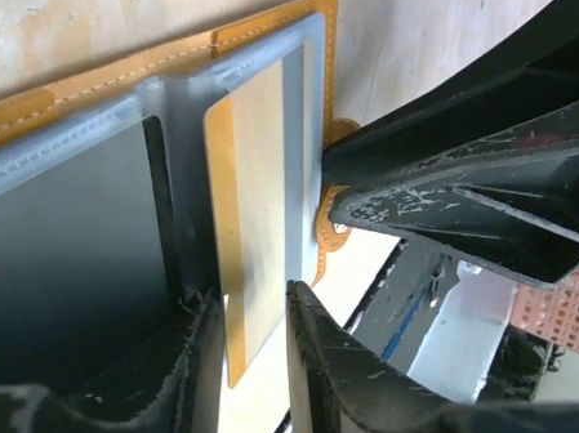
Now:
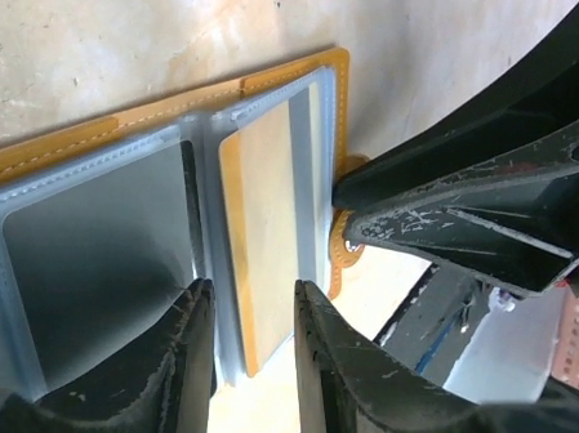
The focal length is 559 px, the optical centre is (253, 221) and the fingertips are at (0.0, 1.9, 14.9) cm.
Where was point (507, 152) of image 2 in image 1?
[528, 121]
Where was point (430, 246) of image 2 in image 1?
[429, 230]
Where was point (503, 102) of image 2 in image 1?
[522, 59]
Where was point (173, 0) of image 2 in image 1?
out of view
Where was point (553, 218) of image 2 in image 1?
[573, 199]
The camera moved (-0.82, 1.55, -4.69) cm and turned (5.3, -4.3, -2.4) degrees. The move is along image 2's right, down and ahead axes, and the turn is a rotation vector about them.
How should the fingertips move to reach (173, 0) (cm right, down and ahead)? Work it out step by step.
In image 1: out of view, so can't triangulate
Depth by eye: about 13.7 cm
Right of the camera = (x - centre x) * depth / focal length = (173 - 253) * 13.7 / 559 = -2.0 cm
Down from the camera = (y - centre y) * depth / focal length = (0 - 221) * 13.7 / 559 = -5.4 cm
From the fingertips = (right, down, depth) - fingertips = (-2.0, -5.4, 13.7) - (0.0, 1.9, 14.9) = (-2.0, -7.3, -1.2) cm
Between the fingers? no
